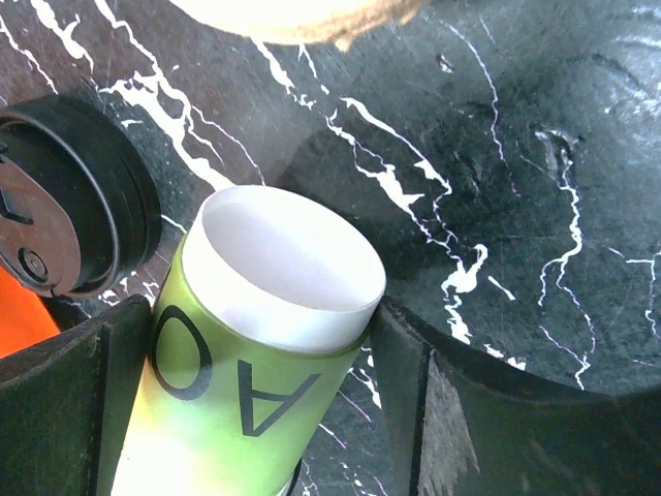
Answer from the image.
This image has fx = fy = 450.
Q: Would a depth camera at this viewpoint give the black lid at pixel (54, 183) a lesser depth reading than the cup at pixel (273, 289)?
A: No.
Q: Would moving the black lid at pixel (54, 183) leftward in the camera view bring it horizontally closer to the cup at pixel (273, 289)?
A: No.
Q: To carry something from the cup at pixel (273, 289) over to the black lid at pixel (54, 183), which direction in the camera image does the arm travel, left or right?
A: Left.
